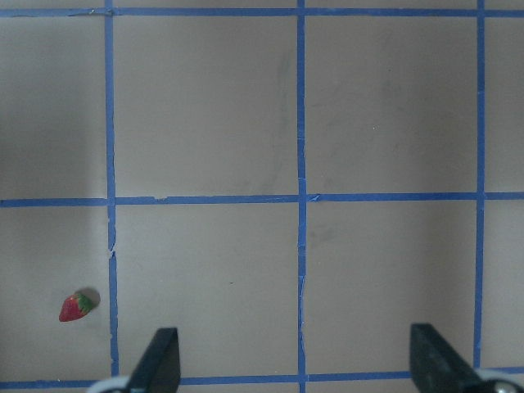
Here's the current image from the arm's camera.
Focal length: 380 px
1. quick check: the strawberry left or right of the tool tip
My answer: left.
2. The strawberry: still ahead of the fingertips after they advance 660 millimeters in the direction they face? Reply YES or NO.
NO
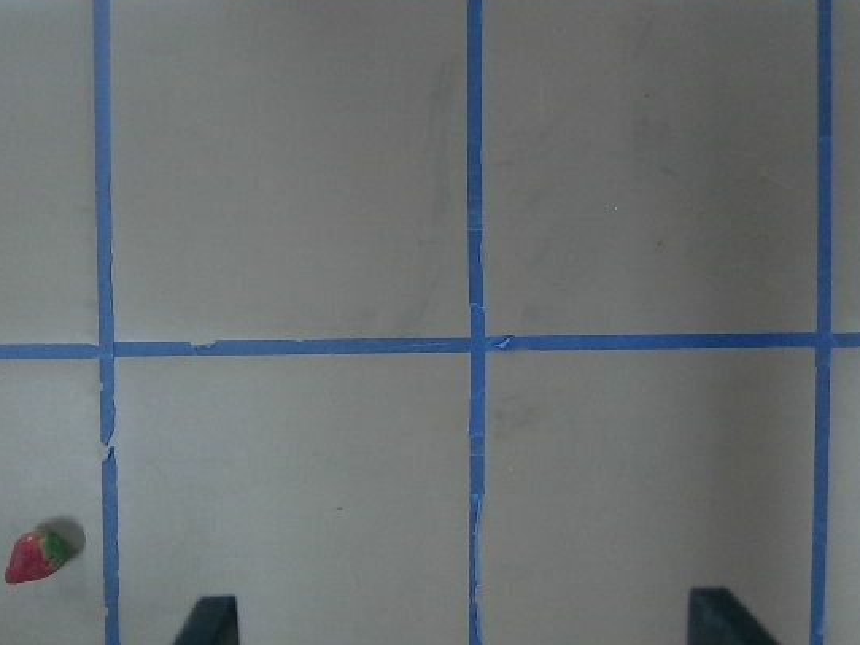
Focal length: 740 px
3. quick check: the strawberry left or right of the tool tip
My answer: left.
4. The strawberry: still ahead of the fingertips after they advance 700 millimeters in the direction they face? Reply YES or NO.
NO
